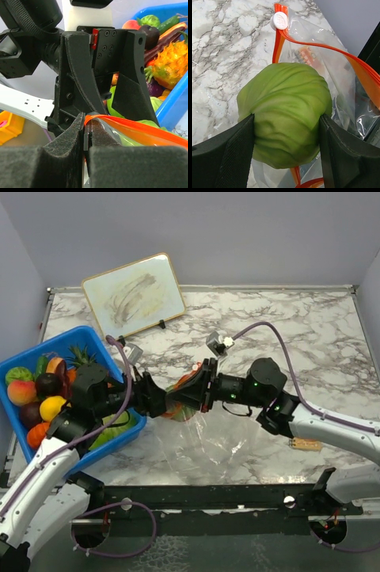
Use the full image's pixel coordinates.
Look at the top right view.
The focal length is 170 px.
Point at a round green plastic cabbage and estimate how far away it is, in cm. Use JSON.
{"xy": [284, 94], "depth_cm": 13.0}
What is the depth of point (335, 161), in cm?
8.6
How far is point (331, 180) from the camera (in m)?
0.10
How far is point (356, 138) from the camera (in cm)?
9.0
